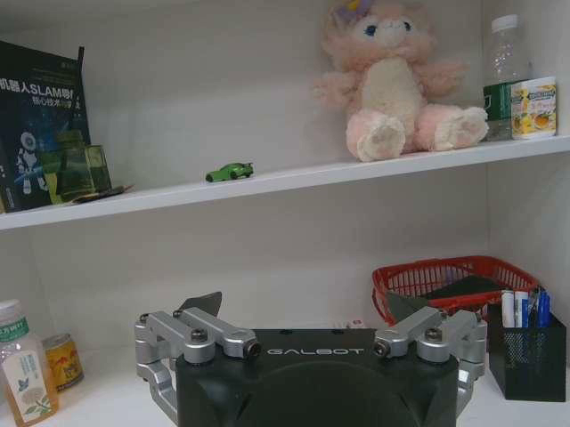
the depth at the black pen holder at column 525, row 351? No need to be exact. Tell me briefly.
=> Roughly 47 centimetres from the viewpoint.
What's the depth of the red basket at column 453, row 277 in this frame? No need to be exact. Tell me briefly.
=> The camera is 72 centimetres from the red basket at column 453, row 277.
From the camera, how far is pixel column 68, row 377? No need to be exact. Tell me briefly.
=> It's roughly 65 centimetres from the lens.
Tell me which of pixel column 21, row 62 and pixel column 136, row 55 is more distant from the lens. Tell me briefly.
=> Pixel column 136, row 55 lies farther out.
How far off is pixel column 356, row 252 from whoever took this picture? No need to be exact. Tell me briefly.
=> Close to 73 centimetres.
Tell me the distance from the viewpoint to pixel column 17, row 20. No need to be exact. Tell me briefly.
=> Around 62 centimetres.
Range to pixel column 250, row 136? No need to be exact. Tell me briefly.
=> I'd say 69 centimetres.
